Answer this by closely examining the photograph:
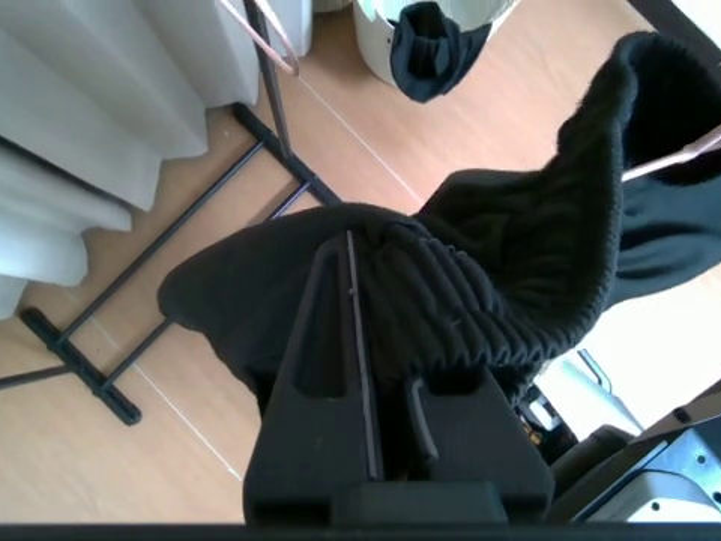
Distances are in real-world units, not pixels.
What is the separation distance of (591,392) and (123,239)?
1.155 metres

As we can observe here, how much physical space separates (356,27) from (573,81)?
0.596m

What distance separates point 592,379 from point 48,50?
1.151 meters

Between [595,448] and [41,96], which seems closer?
[595,448]

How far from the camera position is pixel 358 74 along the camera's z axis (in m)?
1.322

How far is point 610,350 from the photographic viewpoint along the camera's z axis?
1281 millimetres

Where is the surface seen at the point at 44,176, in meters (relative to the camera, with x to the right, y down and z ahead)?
(-0.542, -0.161, 0.806)

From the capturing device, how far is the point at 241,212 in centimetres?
126.2

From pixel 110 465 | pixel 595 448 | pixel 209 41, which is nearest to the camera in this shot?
pixel 595 448

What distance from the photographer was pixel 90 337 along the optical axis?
47.40 inches

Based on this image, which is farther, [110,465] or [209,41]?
[110,465]

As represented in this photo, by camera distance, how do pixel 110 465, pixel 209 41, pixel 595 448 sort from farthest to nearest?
pixel 110 465 > pixel 209 41 > pixel 595 448

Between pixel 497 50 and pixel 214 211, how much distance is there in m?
0.876

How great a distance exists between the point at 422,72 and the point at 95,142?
0.678m

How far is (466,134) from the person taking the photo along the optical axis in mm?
1314

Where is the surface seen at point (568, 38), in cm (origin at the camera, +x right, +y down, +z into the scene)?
(56.1, -62.9, 135.9)

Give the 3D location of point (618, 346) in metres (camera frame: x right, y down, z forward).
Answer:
(0.654, 0.194, 1.285)

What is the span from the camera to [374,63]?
1241mm

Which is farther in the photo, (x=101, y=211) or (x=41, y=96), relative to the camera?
(x=101, y=211)

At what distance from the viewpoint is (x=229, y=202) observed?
1.264m

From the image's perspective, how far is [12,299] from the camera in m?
1.153

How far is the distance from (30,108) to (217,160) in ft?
1.972

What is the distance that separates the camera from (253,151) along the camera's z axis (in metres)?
1.265
